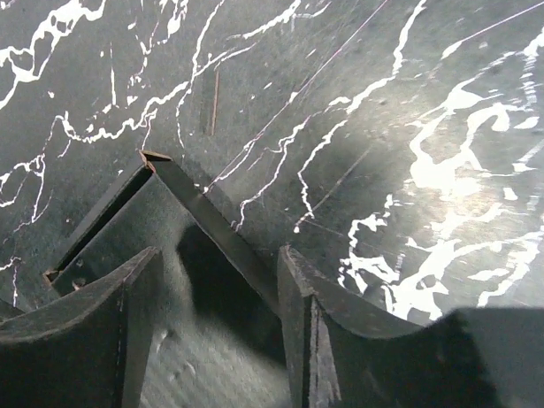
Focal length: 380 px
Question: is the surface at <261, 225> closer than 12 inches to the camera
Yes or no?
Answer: yes

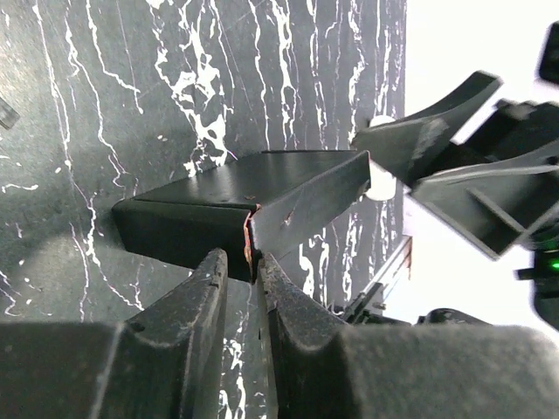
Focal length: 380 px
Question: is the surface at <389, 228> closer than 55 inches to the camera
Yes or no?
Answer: yes

